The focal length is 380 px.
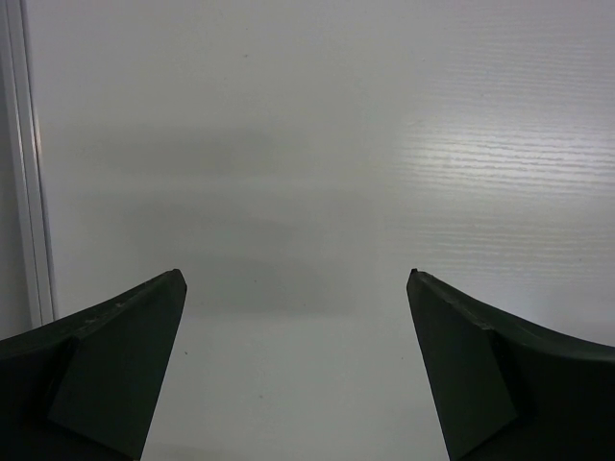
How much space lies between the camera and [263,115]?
26.1 centimetres

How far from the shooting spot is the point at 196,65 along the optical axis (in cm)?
25.9

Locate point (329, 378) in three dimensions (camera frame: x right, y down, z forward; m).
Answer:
(0.014, 0.114, 0.290)

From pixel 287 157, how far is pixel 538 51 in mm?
174

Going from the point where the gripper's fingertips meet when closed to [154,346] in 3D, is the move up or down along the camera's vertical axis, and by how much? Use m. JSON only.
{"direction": "down", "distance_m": 0.018}

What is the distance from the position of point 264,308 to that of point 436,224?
0.14m

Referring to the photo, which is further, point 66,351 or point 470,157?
point 470,157

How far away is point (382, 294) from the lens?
0.27 m

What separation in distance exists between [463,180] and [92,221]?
27.5 cm

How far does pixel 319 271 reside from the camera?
276 millimetres

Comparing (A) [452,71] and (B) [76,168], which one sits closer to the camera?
(A) [452,71]

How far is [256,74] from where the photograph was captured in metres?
0.26

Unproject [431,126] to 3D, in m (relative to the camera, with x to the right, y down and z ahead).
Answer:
(0.080, -0.070, 0.250)

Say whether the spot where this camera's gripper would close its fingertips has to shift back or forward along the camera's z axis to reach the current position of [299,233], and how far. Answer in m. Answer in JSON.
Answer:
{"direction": "forward", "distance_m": 0.123}

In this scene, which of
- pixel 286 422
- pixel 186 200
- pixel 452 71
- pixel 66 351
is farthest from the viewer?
pixel 286 422

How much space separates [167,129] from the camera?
0.883 ft

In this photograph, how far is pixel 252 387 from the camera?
0.30 meters

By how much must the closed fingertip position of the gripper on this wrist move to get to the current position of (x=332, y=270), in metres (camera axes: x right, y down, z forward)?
(0.023, 0.010, 0.125)

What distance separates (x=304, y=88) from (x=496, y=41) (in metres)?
0.13

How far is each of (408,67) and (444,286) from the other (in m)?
0.18

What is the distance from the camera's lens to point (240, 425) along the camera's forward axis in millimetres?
306

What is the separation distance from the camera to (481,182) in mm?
253

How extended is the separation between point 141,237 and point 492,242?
10.08 inches

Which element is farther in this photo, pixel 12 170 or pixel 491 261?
pixel 12 170

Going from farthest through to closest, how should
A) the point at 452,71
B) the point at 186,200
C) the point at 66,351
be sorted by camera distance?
1. the point at 186,200
2. the point at 452,71
3. the point at 66,351

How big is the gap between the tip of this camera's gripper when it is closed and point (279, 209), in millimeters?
127

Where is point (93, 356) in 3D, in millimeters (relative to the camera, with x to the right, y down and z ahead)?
(-51, 29, 87)
